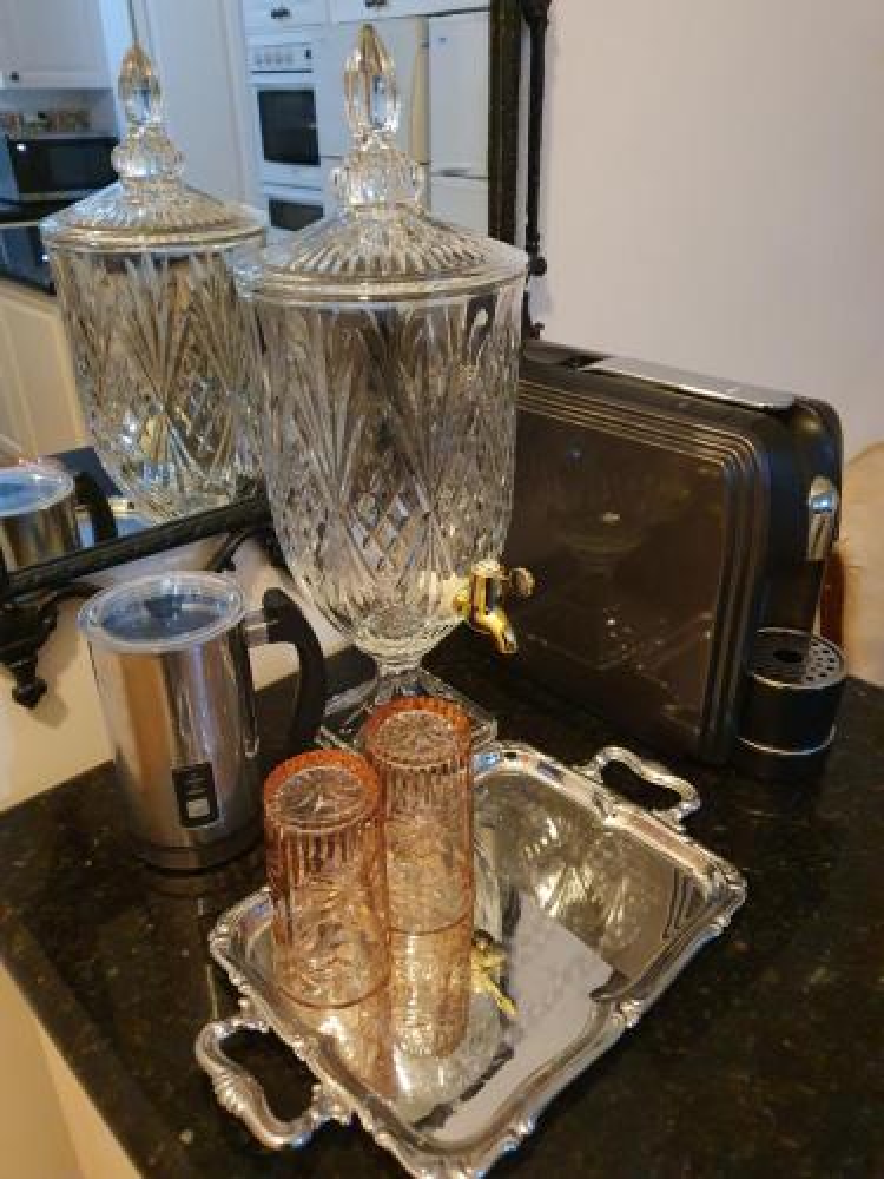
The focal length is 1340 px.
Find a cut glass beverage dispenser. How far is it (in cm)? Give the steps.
Position in the image: (392, 409)
Opposite edges: (371, 27), (406, 692)
Apparent size = sqrt((406 - 371)^2 + (692 - 27)^2) = 666 px
True size ≈ 42.3 cm
Depth = focal length * true size / apparent size = 1340 * 42.3 / 666 = 85.1 cm
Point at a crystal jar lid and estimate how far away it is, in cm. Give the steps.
Position in the image: (378, 218)
Opposite edges: (368, 24), (378, 298)
Apparent size = sqrt((378 - 368)^2 + (298 - 24)^2) = 274 px
True size ≈ 17.1 cm
Depth = focal length * true size / apparent size = 1340 * 17.1 / 274 = 83.6 cm
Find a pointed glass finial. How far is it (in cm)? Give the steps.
Position in the image: (373, 130)
Opposite edges: (366, 24), (378, 203)
Apparent size = sqrt((378 - 366)^2 + (203 - 24)^2) = 179 px
True size ≈ 11.4 cm
Depth = focal length * true size / apparent size = 1340 * 11.4 / 179 = 85.3 cm
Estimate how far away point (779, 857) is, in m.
0.88
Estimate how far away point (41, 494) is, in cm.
92.8
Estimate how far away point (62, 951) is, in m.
0.83
